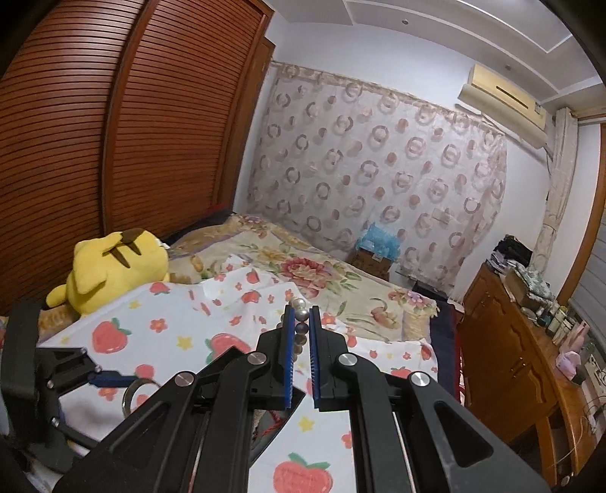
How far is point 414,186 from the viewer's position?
5.716ft

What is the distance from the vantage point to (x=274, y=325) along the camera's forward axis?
31.52 inches

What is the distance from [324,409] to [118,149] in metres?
0.980

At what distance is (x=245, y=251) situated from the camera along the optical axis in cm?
119.3

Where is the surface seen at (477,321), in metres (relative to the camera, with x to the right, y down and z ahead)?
(1.413, 0.522, 1.429)

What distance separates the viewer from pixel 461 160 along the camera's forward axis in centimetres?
148.3

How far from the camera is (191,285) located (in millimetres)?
707

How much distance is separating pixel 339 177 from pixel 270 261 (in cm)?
113.0

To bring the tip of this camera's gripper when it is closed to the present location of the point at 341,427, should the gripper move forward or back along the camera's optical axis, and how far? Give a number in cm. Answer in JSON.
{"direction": "forward", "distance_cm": 15.7}

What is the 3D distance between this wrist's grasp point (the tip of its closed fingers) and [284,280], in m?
0.967

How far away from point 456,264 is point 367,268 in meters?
0.833

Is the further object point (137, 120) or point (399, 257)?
point (399, 257)

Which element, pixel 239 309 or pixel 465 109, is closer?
pixel 239 309

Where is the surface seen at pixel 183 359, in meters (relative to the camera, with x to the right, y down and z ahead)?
(-0.197, 0.172, 0.323)

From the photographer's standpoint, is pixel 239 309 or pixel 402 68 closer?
pixel 239 309

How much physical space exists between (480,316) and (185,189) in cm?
221.1

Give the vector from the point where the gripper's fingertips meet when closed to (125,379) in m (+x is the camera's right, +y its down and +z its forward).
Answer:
(-0.181, 0.089, 0.032)

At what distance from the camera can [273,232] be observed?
1453 millimetres

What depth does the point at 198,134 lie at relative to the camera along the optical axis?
0.954m

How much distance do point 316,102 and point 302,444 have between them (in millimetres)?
2237

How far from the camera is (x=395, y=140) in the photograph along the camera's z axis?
1.666 m

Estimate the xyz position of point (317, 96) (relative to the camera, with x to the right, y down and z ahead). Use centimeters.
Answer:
(14.0, -143.2, 174.2)

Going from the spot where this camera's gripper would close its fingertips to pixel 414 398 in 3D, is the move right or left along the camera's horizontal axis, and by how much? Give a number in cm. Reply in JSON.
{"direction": "right", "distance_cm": 3.5}

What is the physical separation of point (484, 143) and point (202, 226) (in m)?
2.215

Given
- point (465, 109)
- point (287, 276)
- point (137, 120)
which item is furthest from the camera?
point (465, 109)

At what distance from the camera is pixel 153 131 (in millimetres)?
715

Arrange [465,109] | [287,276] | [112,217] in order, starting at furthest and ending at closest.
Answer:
[465,109], [287,276], [112,217]
